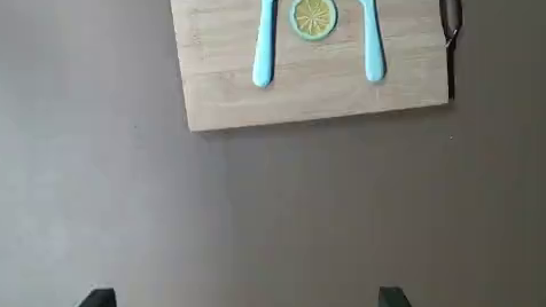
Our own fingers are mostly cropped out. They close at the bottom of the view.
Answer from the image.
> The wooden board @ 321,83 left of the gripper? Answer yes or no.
no
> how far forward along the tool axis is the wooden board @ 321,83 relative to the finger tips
~16.5 in
